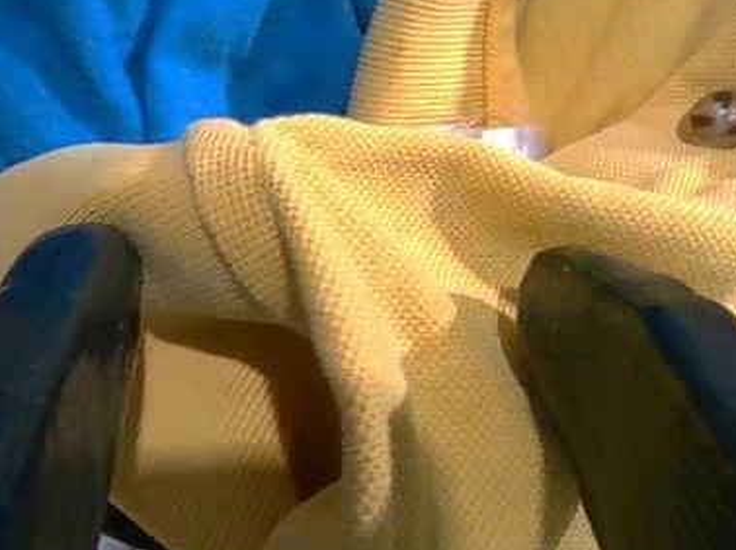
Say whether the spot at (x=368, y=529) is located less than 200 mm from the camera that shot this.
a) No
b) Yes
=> b) Yes
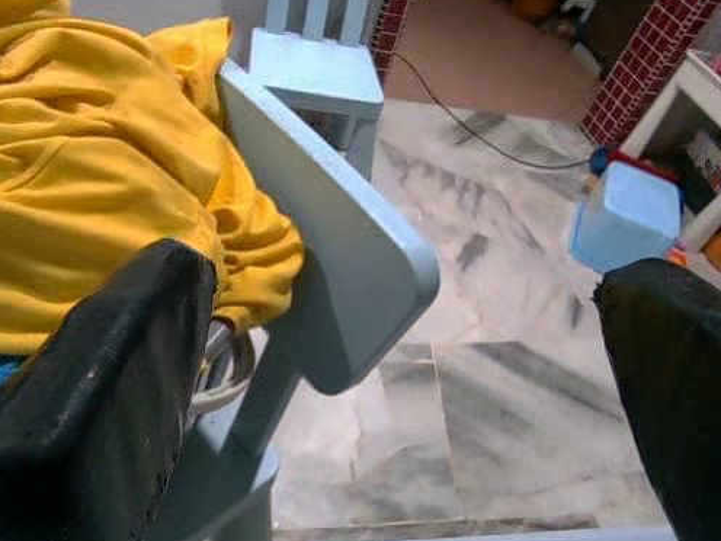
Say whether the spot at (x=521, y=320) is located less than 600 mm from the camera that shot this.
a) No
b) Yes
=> a) No
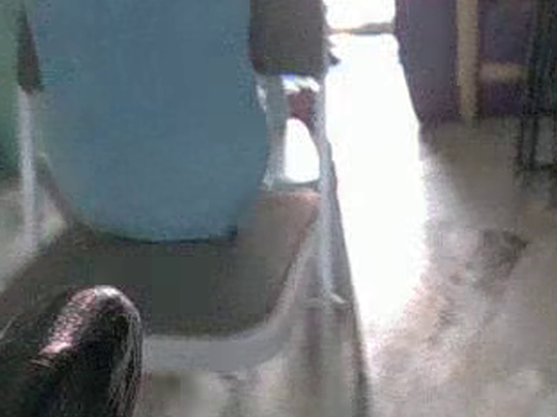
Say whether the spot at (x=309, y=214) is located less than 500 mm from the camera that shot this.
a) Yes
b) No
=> b) No
